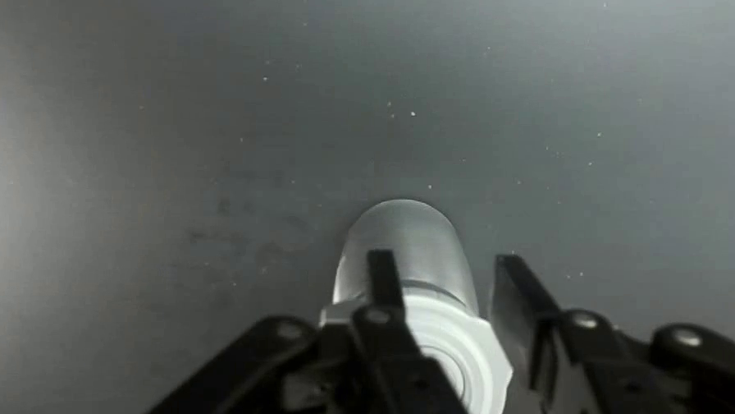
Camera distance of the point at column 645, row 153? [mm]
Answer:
The camera is 484 millimeters from the point at column 645, row 153.
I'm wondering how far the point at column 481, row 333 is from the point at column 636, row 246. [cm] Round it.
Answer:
It's about 28 centimeters.
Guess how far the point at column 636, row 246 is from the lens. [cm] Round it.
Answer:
It's 50 centimeters away.
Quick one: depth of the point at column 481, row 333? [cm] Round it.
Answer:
Somewhere near 27 centimeters.
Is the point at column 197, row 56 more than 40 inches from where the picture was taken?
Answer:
no
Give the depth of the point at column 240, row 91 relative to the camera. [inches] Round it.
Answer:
19 inches.
